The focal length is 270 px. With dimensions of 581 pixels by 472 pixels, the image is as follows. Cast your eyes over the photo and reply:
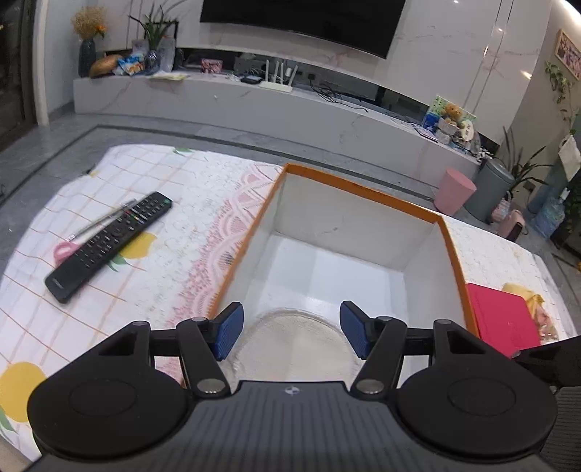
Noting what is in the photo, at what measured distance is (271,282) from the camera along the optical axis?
325mm

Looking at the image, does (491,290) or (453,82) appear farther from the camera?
(453,82)

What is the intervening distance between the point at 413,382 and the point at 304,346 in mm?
227

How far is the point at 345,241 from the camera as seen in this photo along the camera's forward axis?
37.1cm

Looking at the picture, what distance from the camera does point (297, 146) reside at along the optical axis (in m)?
1.591

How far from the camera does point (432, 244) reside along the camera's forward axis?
318 millimetres

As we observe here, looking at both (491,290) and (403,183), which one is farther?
(403,183)

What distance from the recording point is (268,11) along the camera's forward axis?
1.163 metres

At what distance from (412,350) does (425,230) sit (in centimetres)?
27.9

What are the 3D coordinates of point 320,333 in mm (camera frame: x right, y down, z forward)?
(31, 98, 287)

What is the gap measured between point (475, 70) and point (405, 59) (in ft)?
1.787

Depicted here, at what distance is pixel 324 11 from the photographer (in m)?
1.141

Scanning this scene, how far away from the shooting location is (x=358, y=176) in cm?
147.9

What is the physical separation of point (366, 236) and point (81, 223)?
41.4 cm

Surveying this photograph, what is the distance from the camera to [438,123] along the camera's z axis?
1.563m

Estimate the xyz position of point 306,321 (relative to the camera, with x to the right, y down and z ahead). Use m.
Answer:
(0.016, 0.087, 0.294)

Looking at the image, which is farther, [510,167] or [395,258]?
[510,167]
